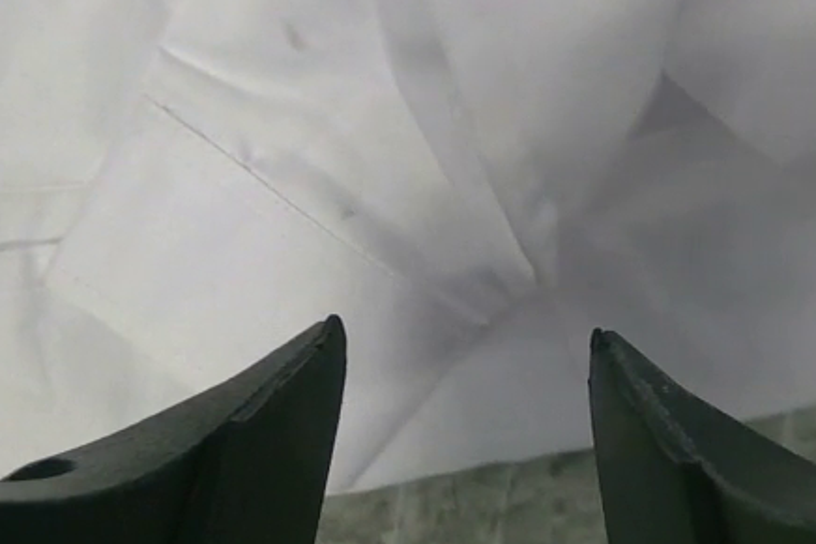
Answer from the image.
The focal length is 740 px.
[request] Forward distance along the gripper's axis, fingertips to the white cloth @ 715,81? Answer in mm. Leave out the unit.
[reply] 70
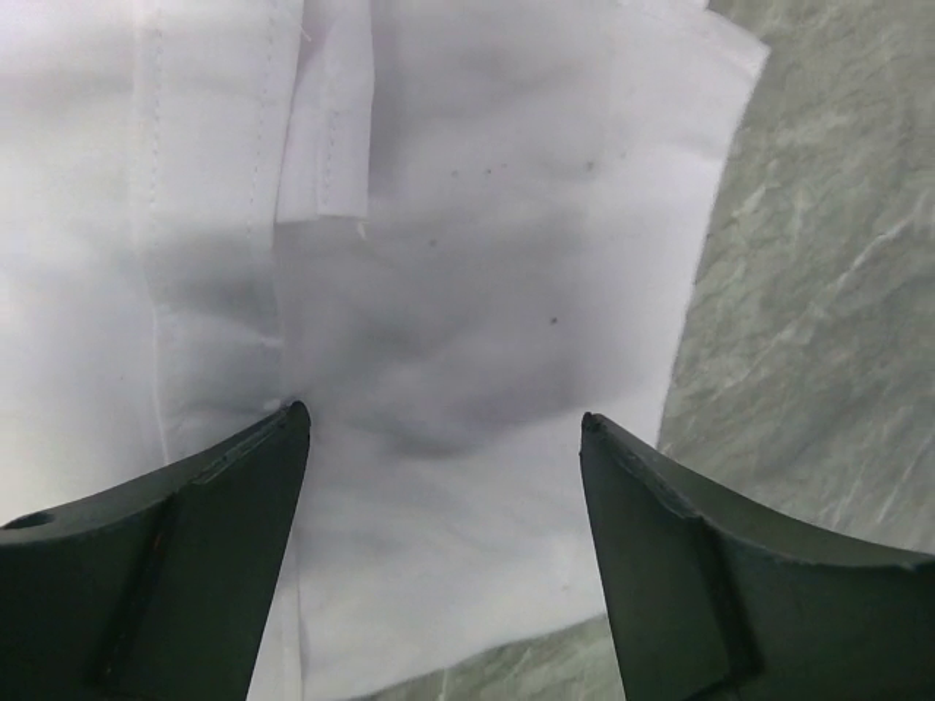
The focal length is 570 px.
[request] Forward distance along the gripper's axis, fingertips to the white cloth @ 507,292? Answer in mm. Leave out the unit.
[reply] 40
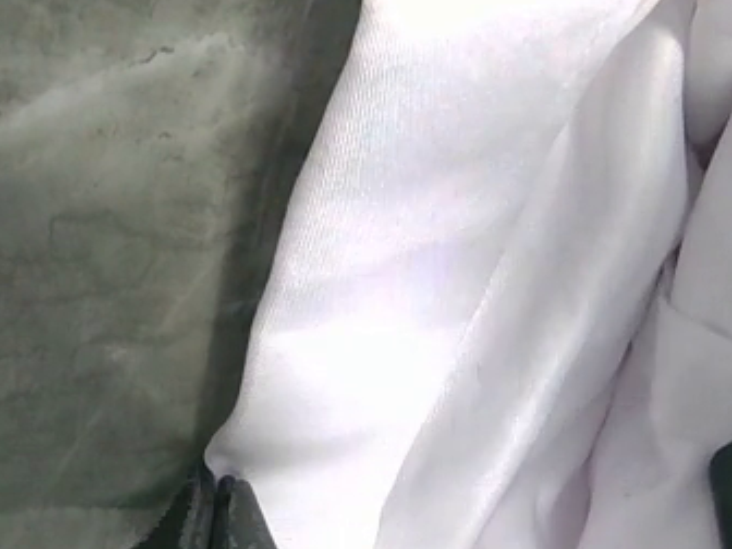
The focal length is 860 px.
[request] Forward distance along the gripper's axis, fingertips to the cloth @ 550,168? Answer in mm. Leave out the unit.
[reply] 37
